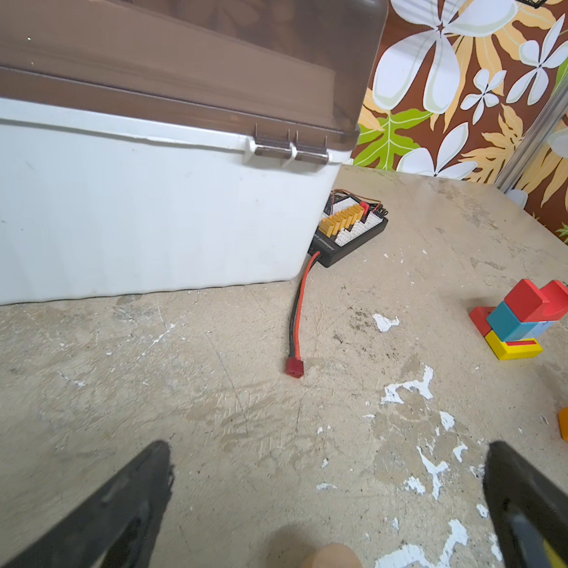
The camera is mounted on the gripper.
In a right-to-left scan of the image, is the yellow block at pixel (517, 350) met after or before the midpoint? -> before
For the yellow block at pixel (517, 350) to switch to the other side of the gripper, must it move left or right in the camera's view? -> left
